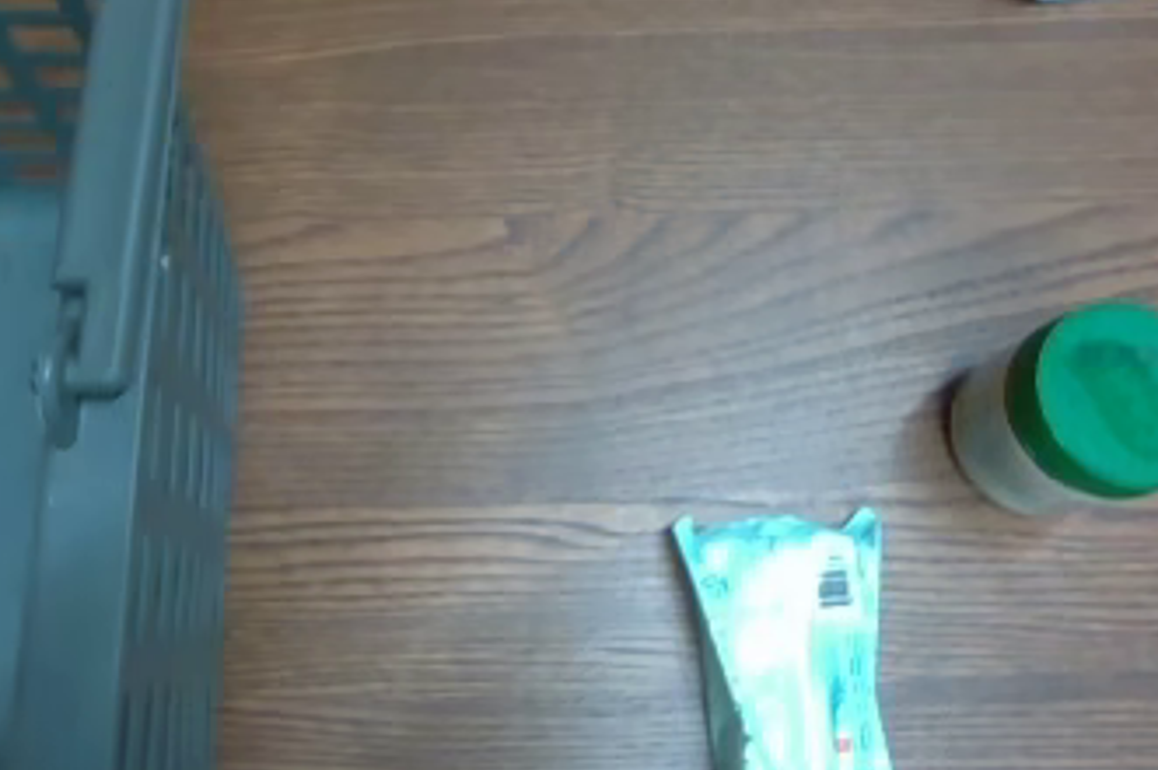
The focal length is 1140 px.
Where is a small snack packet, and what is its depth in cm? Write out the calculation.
Location: (778, 568)
Opposite edges: (703, 691), (877, 673)
Apparent size = sqrt((877 - 703)^2 + (691 - 673)^2) = 175 px
Physical size ≈ 6.3 cm
Distance = focal length * physical size / apparent size = 1140 * 6.3 / 175 = 41.0 cm
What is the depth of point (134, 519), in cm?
21.4
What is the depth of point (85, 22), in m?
0.36
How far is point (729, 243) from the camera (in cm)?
49.5
